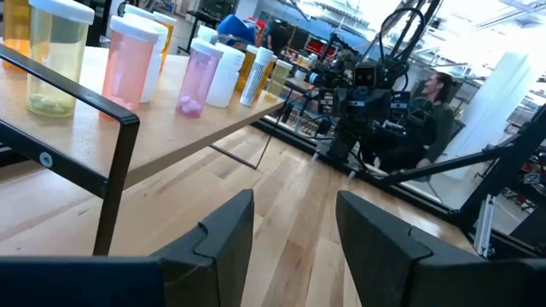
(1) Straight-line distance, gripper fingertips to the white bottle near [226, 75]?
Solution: It's 0.214 m.
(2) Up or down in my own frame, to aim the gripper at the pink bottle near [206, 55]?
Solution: In the gripper's frame, the vertical direction toward the pink bottle near [206, 55] is up.
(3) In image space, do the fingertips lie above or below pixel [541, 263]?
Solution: The fingertips appear above pixel [541, 263] in the camera image.
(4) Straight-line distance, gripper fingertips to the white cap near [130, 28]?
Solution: It's 0.134 m.
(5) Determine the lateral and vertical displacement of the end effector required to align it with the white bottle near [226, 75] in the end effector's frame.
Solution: Move 0.061 m to the left and 0.036 m up.
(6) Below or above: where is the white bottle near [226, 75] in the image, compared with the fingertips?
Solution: The white bottle near [226, 75] appears above the fingertips in the image.
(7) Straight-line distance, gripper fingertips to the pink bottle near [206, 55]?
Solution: It's 0.157 m.
